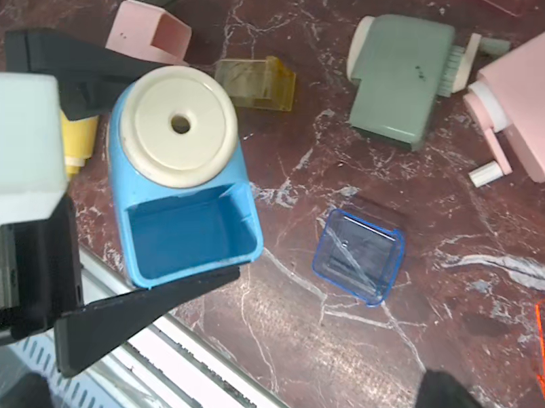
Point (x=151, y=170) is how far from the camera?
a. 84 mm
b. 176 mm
b.
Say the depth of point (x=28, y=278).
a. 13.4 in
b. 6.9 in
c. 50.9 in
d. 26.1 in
b.
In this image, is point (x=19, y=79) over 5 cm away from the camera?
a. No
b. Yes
b.
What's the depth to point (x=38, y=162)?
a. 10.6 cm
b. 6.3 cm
a.
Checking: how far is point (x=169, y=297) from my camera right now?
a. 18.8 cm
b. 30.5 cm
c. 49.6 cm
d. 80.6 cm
a.
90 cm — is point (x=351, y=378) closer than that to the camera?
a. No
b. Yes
b.
